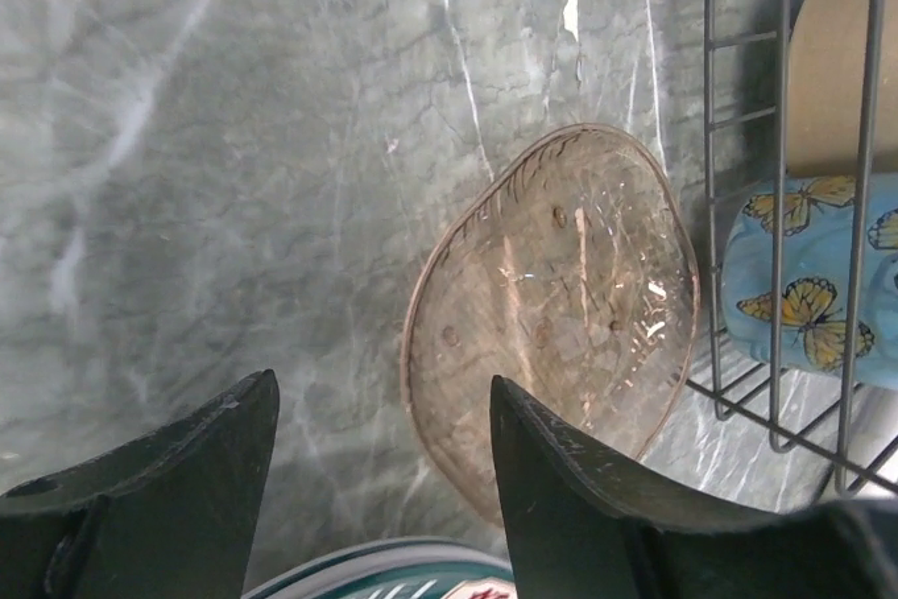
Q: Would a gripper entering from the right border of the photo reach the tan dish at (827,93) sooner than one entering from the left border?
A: Yes.
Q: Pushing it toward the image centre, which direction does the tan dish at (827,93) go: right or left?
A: Left.
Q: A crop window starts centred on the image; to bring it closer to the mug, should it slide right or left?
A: Right.
